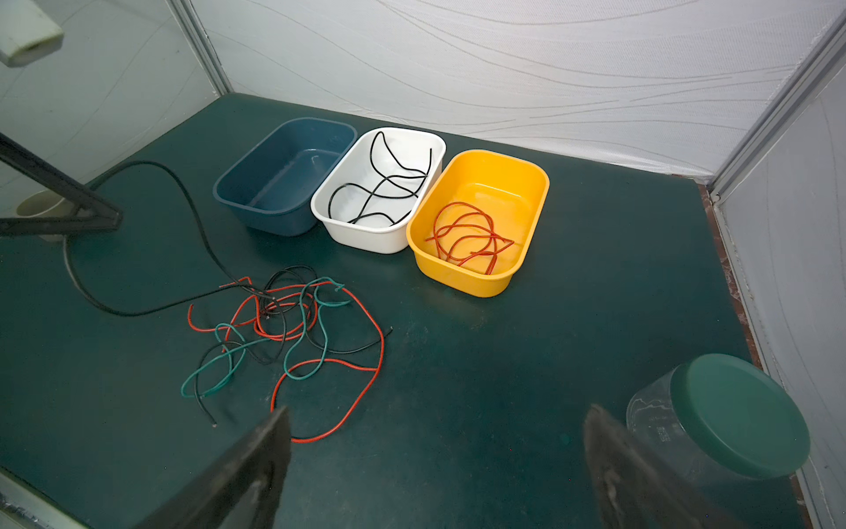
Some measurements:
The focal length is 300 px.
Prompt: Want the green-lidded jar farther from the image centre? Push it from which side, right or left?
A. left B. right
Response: A

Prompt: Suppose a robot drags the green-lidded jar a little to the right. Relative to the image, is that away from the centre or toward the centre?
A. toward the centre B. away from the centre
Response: B

